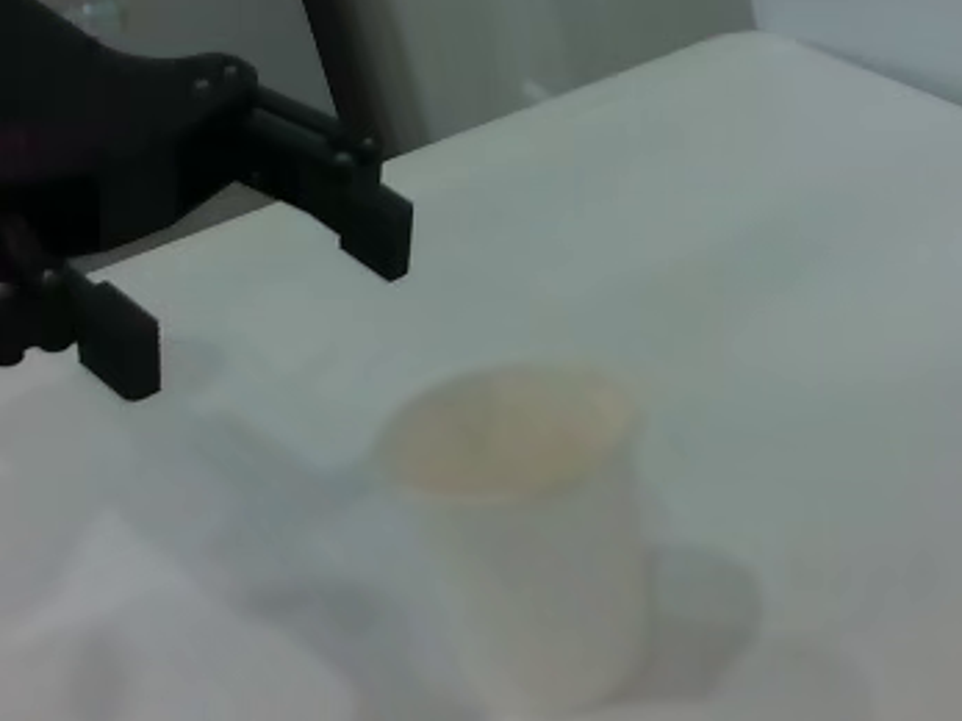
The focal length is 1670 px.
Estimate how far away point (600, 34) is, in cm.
165.2
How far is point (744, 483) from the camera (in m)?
0.561
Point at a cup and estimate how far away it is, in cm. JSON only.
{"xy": [517, 522], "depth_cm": 44.0}
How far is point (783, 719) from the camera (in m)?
0.461
